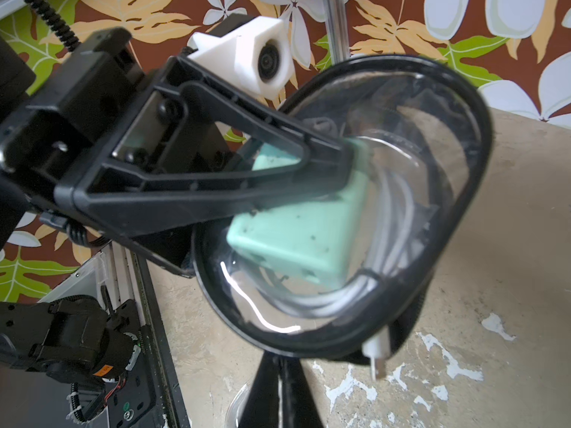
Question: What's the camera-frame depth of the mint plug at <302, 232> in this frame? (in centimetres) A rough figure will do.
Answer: 8 centimetres

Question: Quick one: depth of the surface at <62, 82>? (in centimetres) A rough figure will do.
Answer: 8 centimetres

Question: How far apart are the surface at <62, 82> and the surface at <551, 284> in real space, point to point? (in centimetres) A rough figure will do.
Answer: 46 centimetres

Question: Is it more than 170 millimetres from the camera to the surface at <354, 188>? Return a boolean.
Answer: false

